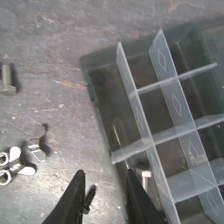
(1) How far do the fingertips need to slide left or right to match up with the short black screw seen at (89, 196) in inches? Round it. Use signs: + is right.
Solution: -1
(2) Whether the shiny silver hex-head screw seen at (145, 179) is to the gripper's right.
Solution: Yep.
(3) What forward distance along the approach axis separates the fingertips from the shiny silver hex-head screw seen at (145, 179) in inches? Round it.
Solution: 3
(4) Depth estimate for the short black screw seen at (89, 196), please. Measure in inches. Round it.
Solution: 8
